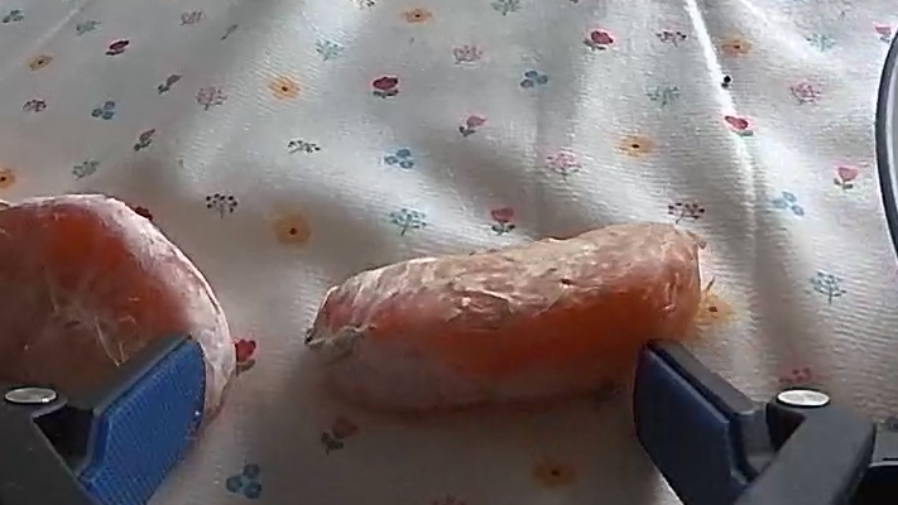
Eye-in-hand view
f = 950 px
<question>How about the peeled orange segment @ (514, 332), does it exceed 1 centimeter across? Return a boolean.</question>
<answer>true</answer>
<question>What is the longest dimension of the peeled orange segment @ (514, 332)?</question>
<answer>about 7.3 centimeters</answer>
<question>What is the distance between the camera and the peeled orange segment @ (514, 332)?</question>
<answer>about 15.6 centimeters</answer>
